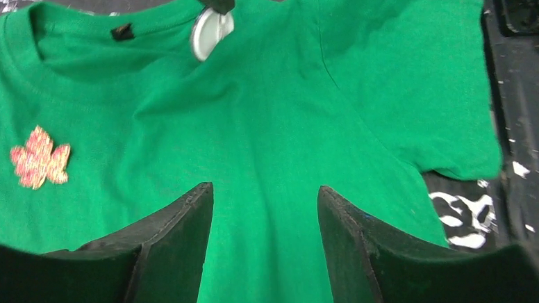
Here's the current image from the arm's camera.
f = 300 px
If the gripper were to line up with the small round badge, would it shift left or right? -> left
How far forward is the small round badge, measured from the fingertips along where the gripper points in inches? No need to be exact. Number only. -> 5
